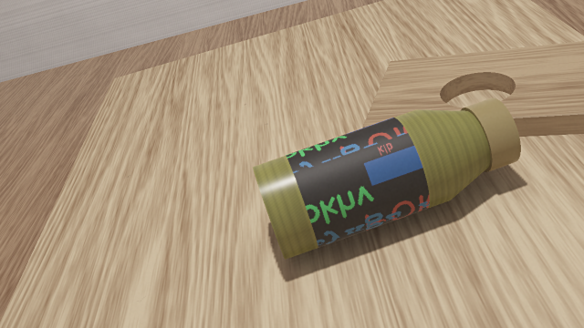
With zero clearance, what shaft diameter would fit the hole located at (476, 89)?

1.5 in

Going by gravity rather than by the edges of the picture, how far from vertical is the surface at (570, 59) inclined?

90 degrees

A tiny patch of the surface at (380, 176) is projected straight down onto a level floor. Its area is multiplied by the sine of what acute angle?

33 degrees

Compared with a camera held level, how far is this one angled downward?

32 degrees

